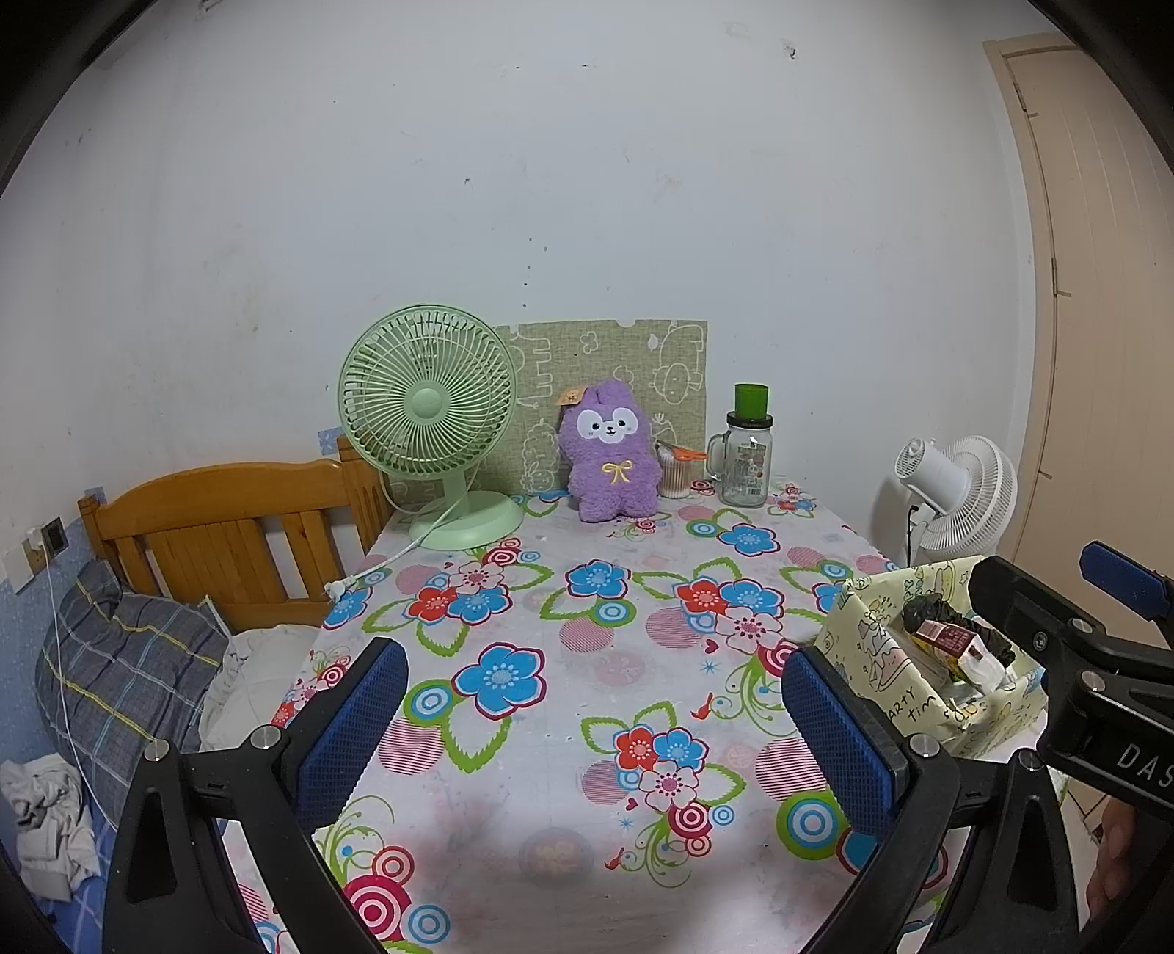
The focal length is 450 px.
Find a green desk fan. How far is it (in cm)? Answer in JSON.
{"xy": [425, 382], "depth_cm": 46.7}
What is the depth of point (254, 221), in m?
0.503
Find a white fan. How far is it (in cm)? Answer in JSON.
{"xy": [968, 481], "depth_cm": 67.3}
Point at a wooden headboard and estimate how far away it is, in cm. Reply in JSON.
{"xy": [226, 548], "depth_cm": 69.7}
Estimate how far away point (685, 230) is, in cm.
63.5
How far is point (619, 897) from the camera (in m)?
0.195
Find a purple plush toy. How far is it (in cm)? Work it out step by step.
Pixel: (605, 439)
Endpoints: (569, 459), (651, 442)
Apparent size = sqrt((651 - 569)^2 + (459 - 442)^2) = 84 px
Physical size: about 12.6 cm
Distance = focal length * physical size / apparent size = 450 * 12.6 / 84 = 67.5 cm
